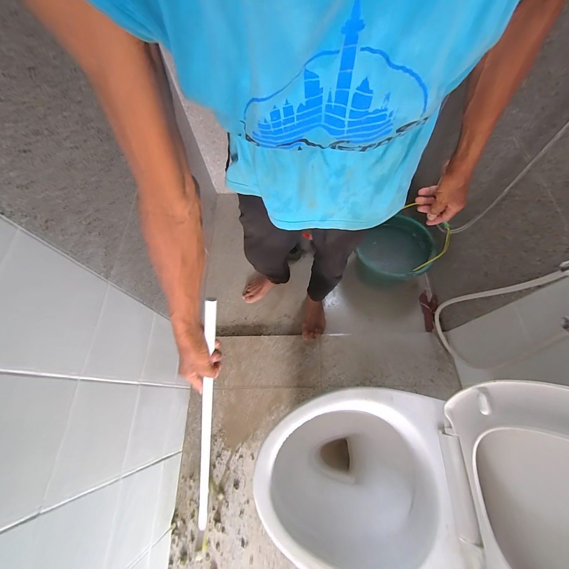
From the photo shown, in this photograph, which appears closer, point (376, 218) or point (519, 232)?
point (376, 218)

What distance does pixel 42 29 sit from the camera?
41.8cm

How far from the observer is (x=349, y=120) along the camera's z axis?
24.1cm

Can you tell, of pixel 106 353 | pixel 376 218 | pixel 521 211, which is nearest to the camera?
pixel 376 218

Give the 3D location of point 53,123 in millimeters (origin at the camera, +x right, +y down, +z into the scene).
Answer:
(-399, -278, 437)

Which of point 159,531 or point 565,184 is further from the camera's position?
point 159,531

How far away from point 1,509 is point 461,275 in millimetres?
1201

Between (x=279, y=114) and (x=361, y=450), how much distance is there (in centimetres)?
85.9

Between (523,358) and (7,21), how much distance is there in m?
1.190

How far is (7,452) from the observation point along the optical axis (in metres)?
0.359

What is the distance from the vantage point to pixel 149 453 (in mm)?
694

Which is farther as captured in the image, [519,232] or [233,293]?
[233,293]

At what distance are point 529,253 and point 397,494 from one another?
68.7 cm

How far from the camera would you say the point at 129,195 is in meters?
0.623

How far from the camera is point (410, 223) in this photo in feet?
3.411

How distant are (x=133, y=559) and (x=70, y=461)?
38.2 centimetres

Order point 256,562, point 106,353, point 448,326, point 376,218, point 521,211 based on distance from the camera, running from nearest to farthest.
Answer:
point 376,218 < point 106,353 < point 521,211 < point 256,562 < point 448,326

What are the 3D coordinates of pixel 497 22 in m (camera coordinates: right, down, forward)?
(0.146, -0.179, 0.173)

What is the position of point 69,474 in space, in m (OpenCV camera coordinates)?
(-0.383, 0.339, 0.450)

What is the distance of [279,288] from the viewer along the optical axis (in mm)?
1161

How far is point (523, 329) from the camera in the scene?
2.145ft

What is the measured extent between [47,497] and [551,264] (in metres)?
1.094

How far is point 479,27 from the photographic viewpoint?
0.178 m
